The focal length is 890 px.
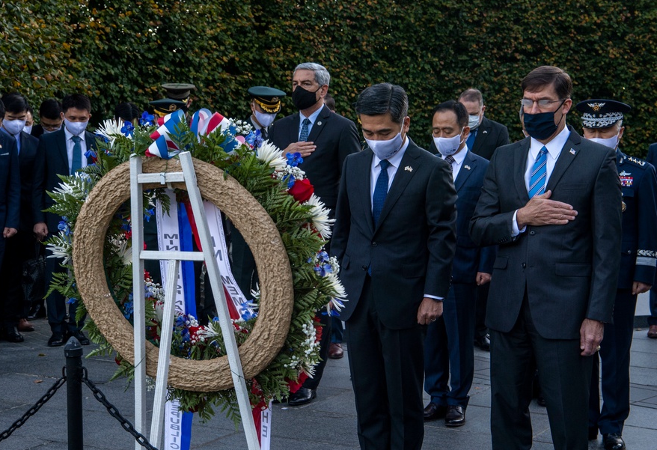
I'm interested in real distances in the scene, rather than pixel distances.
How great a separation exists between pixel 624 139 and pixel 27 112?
42.4 ft

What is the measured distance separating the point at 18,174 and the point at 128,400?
3.12 m

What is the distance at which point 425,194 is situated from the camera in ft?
15.6

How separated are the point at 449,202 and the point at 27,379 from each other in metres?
4.07

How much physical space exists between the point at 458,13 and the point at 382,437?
13.9 meters

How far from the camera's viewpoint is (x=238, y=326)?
12.7 ft

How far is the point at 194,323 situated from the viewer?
400 centimetres

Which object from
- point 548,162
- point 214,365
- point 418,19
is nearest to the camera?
point 214,365

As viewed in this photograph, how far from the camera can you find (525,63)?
17.8m

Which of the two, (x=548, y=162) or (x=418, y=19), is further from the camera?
(x=418, y=19)

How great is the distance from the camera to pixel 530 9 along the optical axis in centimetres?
1758

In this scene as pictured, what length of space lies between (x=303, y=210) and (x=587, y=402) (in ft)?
5.67

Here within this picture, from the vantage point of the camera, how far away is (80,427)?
12.1ft

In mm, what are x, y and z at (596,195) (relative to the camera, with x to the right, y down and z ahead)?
(1280, -139, 4229)

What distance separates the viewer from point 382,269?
4728 mm

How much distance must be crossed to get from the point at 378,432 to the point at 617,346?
6.06 feet

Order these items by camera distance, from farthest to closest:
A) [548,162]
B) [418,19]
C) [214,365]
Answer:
1. [418,19]
2. [548,162]
3. [214,365]

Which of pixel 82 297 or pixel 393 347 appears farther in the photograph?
pixel 393 347

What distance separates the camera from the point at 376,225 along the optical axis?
4.82 meters

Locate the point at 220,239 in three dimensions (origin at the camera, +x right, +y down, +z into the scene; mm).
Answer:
(-474, 62, 3886)

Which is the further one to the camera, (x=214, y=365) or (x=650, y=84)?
(x=650, y=84)

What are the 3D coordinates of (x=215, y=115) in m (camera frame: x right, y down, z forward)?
(-0.49, -0.47, 3.85)

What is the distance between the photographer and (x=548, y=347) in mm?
4273
